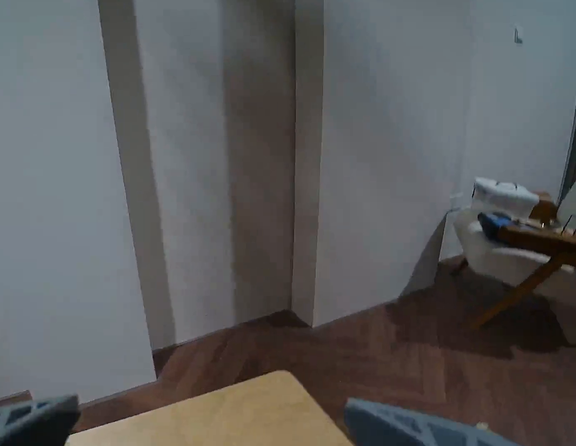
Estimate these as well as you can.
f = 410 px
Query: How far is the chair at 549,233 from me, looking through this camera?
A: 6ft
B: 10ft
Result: A
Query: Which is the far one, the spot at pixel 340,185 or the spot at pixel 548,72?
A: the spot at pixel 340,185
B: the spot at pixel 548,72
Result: B
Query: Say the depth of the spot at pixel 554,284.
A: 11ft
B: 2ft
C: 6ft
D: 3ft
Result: C
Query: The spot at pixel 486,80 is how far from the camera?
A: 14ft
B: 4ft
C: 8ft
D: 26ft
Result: C
